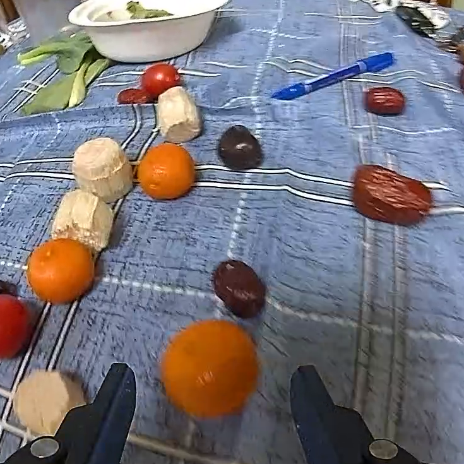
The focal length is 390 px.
Input: Which border of the image, left or right, is nearer to the white bowl at (123, 40)? Return JSON.
Output: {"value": "left"}
Input: Rotate the picture 90 degrees clockwise: which edge, bottom or top, is the white bowl at (123, 40) now closer to? Return JSON.
Output: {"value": "top"}
